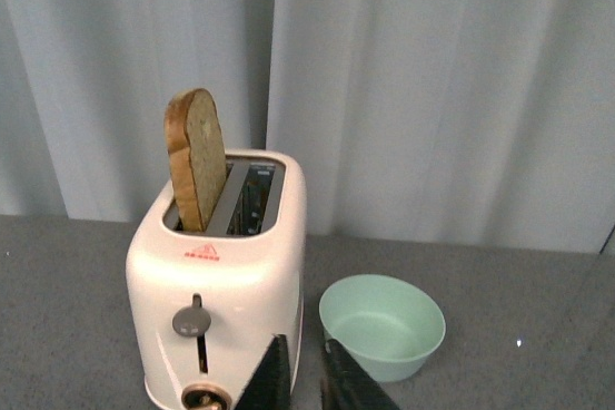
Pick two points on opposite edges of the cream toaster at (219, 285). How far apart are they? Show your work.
True size: about 12.4 cm
Endpoints: (126, 282), (301, 288)
Apparent size = sqrt((301 - 126)^2 + (288 - 282)^2) = 175 px
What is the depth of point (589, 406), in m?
0.40
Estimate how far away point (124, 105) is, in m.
0.57
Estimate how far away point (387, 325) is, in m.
0.48
